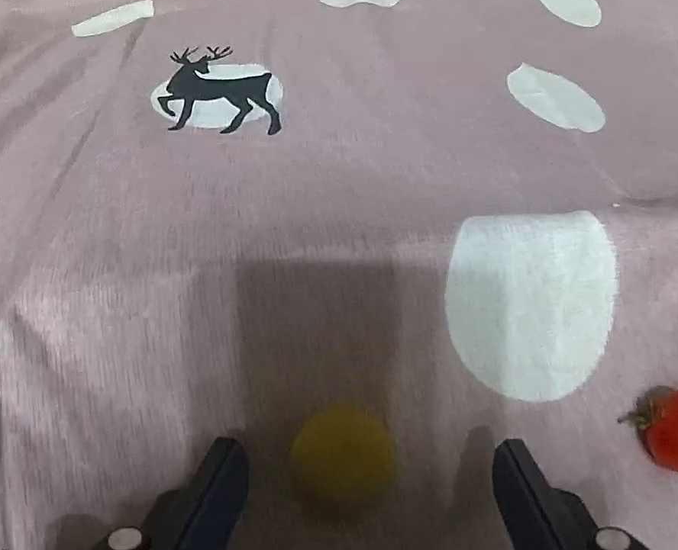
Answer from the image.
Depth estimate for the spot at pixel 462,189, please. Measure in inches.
Around 7.5 in.
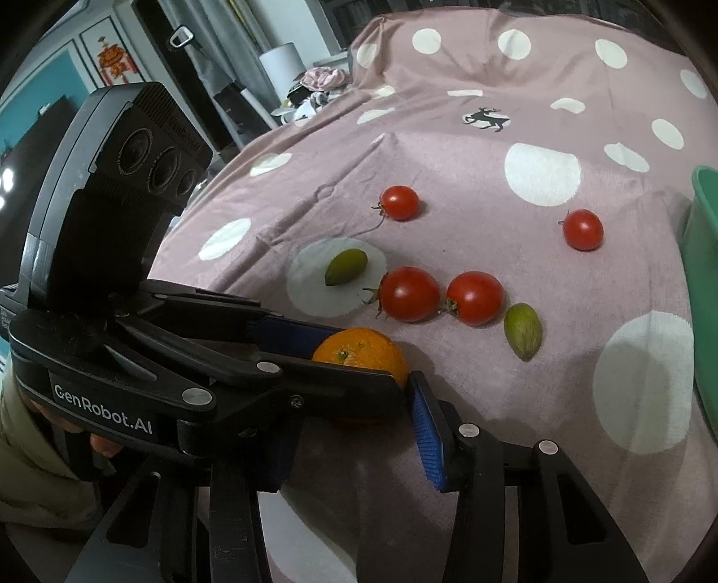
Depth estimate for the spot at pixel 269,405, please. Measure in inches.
Around 2.7 in.
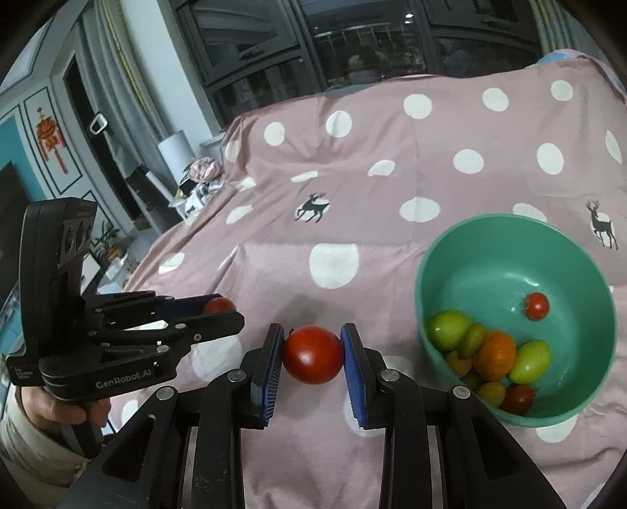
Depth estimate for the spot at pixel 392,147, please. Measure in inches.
Around 19.3 in.
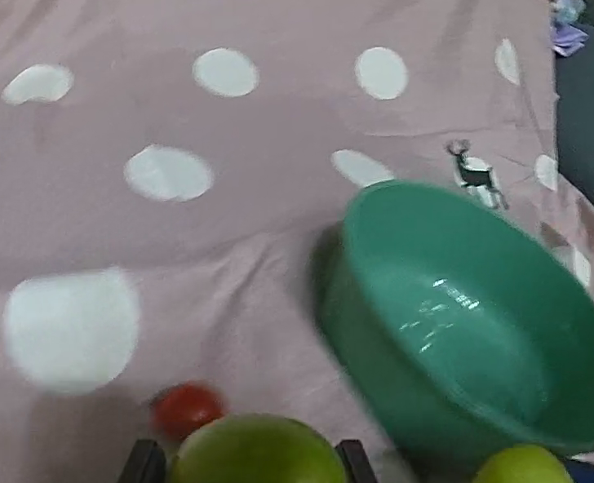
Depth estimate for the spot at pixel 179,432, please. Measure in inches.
Around 8.2 in.
